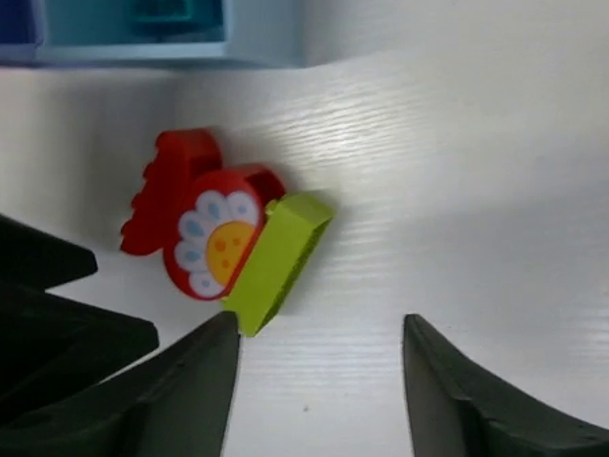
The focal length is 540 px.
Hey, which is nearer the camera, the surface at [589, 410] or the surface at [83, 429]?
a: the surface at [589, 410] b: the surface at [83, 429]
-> b
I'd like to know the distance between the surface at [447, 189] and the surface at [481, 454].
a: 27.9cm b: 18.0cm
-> b
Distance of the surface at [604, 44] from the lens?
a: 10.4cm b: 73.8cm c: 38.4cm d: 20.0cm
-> d
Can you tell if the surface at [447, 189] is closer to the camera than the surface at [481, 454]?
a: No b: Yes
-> a
